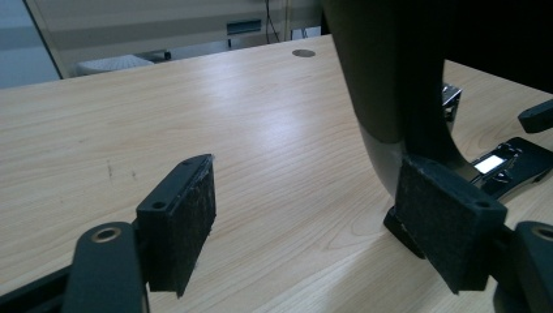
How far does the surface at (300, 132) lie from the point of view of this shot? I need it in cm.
about 36.1 cm
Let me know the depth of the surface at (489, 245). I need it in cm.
about 6.8 cm
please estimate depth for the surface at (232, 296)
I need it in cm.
about 19.7 cm
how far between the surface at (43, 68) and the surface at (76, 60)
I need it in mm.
about 132 mm
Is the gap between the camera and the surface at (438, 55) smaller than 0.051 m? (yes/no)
no
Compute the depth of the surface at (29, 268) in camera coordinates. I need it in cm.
about 20.8 cm
